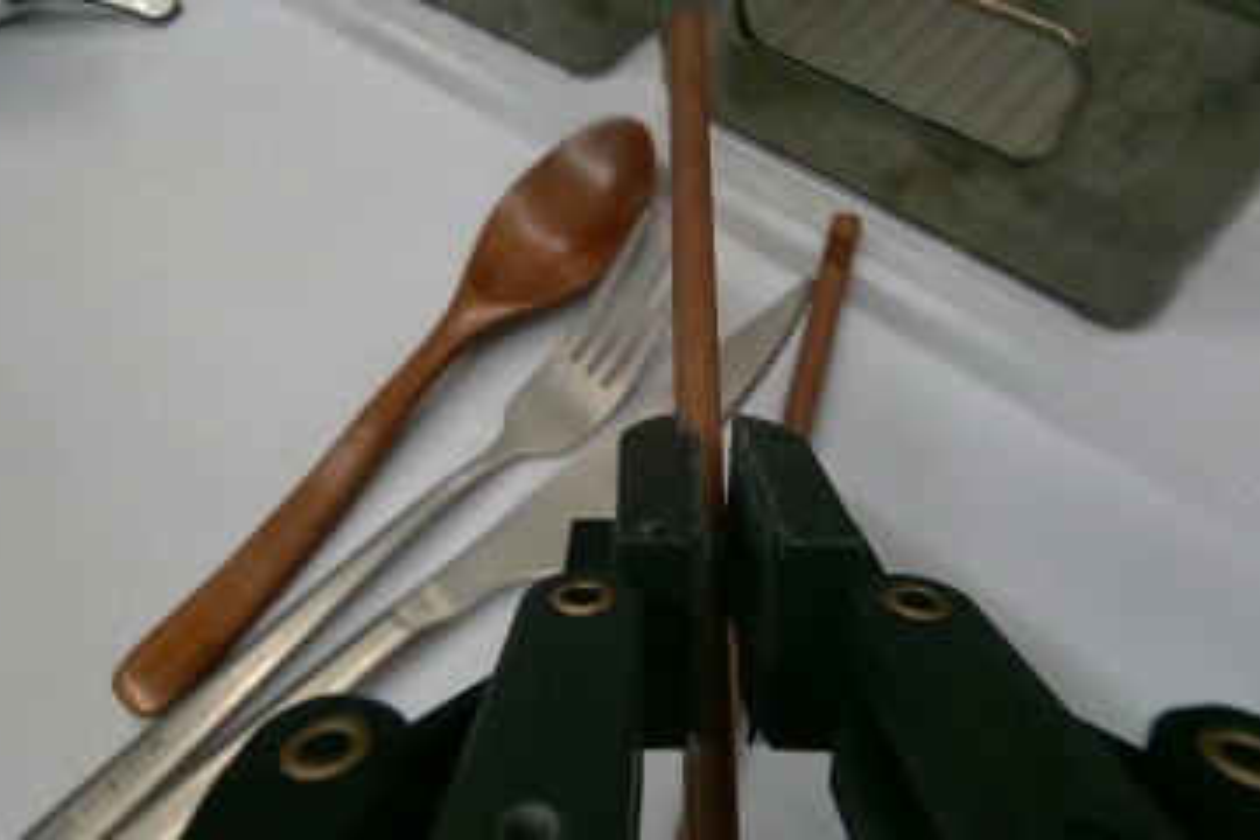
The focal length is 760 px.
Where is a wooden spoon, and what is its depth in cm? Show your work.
Pixel: (565, 215)
Endpoints: (114, 677), (648, 137)
Size in pixels = sqrt((648 - 114)^2 + (677 - 137)^2) = 759 px
Actual size: about 17.7 cm
Depth = focal length * actual size / size in pixels = 760 * 17.7 / 759 = 17.7 cm
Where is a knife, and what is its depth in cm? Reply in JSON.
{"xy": [512, 554], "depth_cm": 16.6}
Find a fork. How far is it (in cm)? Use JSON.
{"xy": [575, 390], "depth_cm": 18.5}
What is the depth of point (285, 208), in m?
0.238
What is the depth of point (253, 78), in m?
0.277
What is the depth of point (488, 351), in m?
0.197
